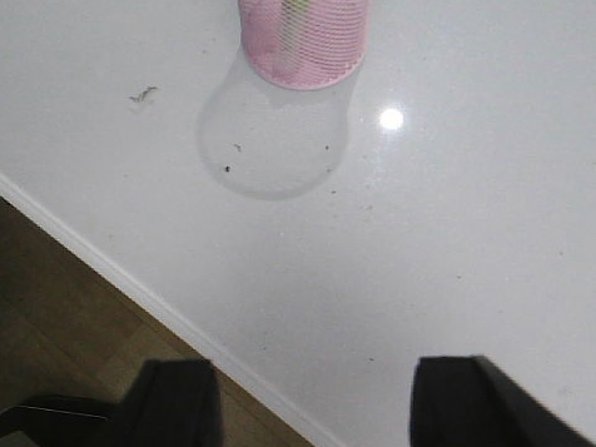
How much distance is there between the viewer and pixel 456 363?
10.8cm

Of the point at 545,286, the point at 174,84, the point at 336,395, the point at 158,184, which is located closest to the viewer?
the point at 336,395

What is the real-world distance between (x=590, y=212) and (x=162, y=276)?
0.249m

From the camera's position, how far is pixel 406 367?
325mm

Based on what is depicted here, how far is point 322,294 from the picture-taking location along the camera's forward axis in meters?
0.341

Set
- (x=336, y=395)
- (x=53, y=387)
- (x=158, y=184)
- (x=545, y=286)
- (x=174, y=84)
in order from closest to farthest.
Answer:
1. (x=336, y=395)
2. (x=545, y=286)
3. (x=158, y=184)
4. (x=174, y=84)
5. (x=53, y=387)

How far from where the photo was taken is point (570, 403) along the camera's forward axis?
0.318 m

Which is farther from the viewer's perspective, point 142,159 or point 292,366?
point 142,159

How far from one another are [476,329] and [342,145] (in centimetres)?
13.3

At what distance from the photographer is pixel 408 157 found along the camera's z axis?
0.374 m

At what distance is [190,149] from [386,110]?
0.123 m

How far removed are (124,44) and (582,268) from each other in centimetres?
31.3

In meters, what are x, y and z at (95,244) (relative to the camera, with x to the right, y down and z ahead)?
(-0.115, 0.012, 0.354)

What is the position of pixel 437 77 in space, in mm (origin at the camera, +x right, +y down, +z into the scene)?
(89, -93, 396)

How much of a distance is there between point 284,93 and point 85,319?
892 mm

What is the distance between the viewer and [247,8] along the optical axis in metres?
0.344

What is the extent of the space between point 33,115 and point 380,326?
247mm

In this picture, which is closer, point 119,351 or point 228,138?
point 228,138

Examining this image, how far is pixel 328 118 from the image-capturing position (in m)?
0.384

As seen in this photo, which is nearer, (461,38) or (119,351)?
(461,38)

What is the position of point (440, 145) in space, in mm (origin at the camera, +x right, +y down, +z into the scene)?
(87, -47, 377)

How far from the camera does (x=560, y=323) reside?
13.15 inches

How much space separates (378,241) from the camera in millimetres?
353
